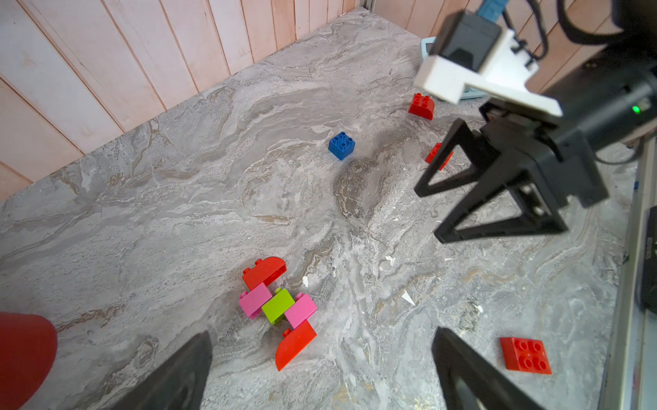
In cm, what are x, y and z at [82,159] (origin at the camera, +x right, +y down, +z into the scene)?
(-36.4, -7.4, 34.9)

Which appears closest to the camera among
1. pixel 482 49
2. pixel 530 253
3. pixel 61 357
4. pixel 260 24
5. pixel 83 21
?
pixel 482 49

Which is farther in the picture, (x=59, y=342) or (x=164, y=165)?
(x=164, y=165)

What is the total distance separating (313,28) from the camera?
56.3 centimetres

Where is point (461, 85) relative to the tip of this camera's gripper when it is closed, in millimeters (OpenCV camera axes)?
(89, -125, 52)

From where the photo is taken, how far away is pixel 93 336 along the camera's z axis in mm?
249

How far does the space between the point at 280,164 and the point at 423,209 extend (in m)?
0.23

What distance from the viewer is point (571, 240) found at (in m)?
0.35

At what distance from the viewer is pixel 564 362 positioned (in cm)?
27.3

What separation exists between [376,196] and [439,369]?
0.924ft

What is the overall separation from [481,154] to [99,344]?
0.43 metres

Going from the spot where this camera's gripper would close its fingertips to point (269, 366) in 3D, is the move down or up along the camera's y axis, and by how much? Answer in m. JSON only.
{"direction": "down", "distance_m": 0.108}

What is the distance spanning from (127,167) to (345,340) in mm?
390

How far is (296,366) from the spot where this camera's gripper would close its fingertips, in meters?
0.19

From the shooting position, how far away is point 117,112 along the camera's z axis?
1.155 feet

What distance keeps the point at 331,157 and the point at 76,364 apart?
0.39 meters

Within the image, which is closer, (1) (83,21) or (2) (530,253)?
(1) (83,21)

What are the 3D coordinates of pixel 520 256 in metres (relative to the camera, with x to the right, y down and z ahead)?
(0.287, 0.062, 0.332)

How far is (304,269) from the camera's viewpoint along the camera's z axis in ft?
0.98

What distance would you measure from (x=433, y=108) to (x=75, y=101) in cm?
56.6

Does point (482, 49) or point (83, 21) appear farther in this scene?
point (83, 21)

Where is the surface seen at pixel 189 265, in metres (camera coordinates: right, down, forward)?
(-0.167, 0.066, 0.290)

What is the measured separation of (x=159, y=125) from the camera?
39.0cm

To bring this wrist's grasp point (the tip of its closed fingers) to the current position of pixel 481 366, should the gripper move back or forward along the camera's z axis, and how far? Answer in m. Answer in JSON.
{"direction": "back", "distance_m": 0.024}

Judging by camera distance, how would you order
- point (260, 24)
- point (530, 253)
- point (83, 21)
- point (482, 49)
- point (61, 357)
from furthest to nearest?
1. point (260, 24)
2. point (530, 253)
3. point (83, 21)
4. point (61, 357)
5. point (482, 49)

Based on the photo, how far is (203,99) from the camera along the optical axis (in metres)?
0.43

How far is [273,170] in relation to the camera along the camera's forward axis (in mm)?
365
